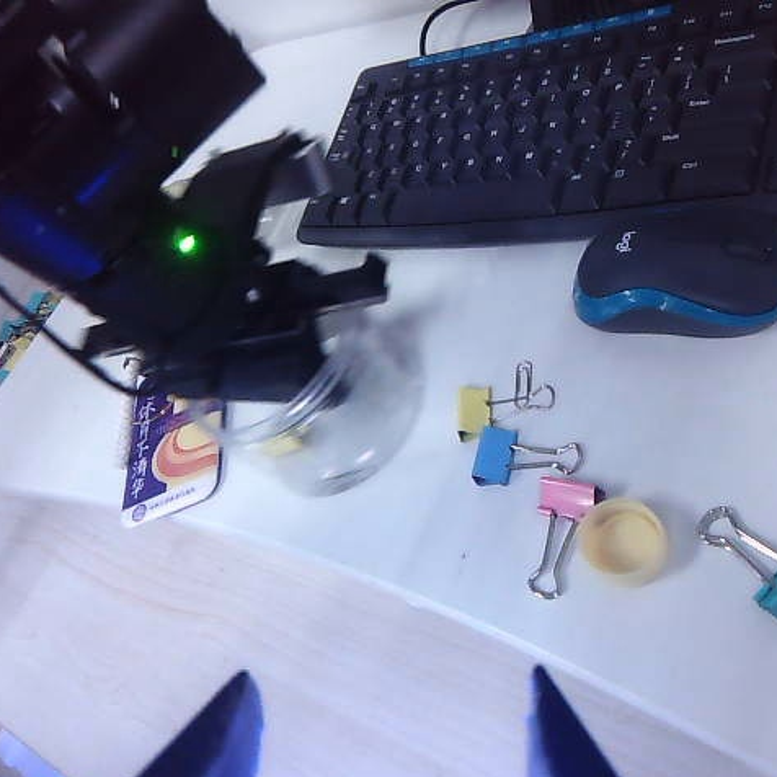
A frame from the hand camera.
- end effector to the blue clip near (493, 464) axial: 0.204 metres.
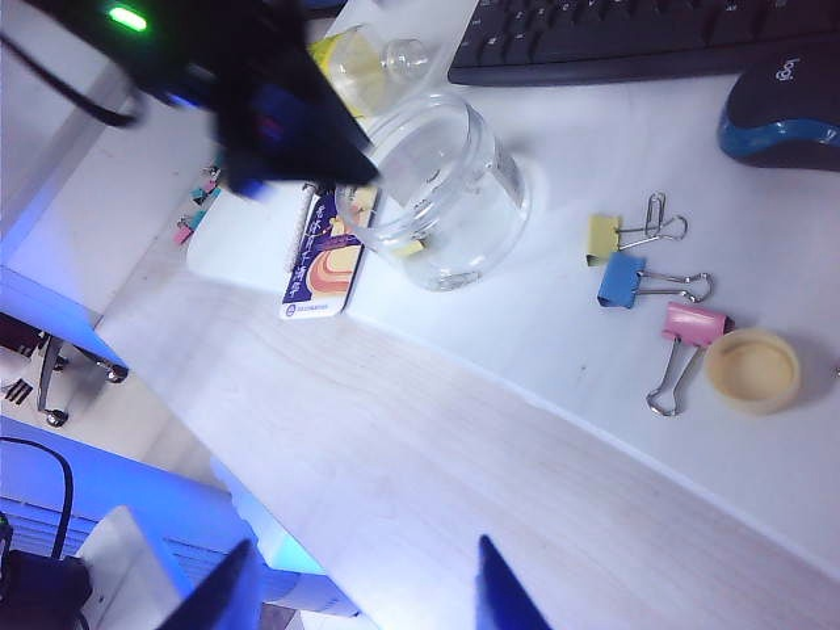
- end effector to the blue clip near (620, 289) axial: 0.191 metres.
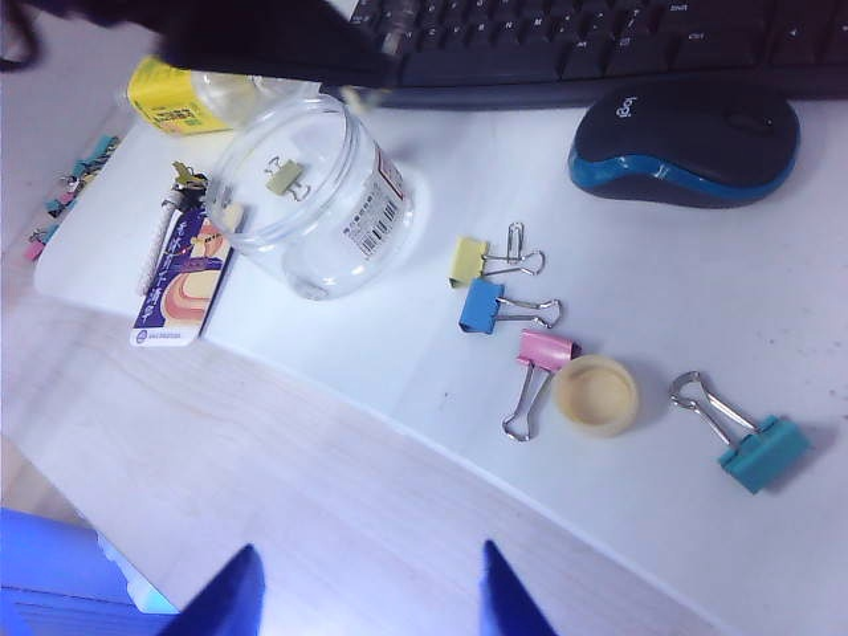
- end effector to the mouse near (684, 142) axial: 0.195 metres.
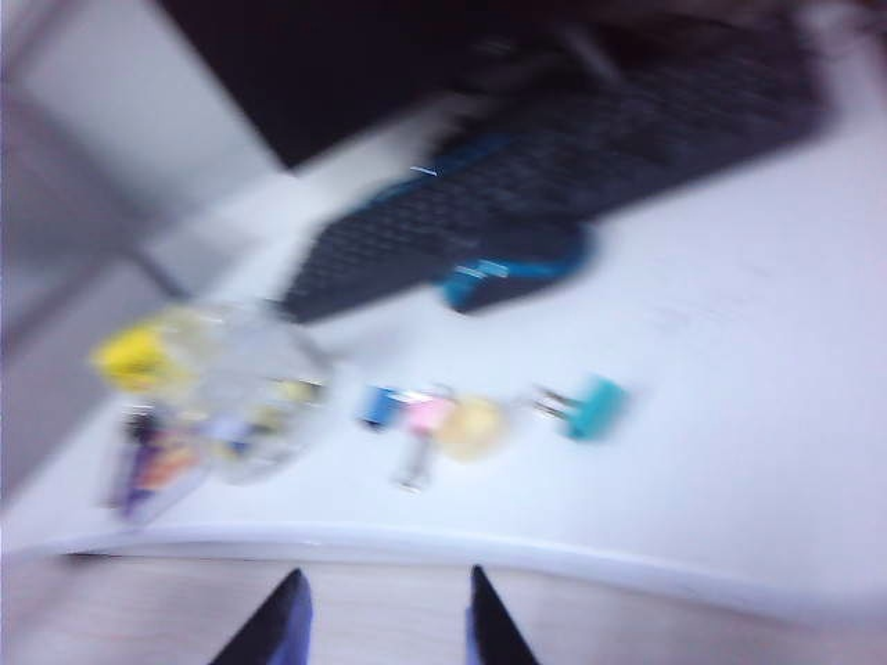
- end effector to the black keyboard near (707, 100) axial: 0.324 metres.
